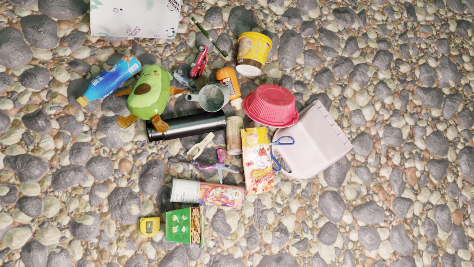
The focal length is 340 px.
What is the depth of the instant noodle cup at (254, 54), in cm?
116.5
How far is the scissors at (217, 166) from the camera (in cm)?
106.2
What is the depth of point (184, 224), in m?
0.92
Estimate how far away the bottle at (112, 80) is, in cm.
103.9
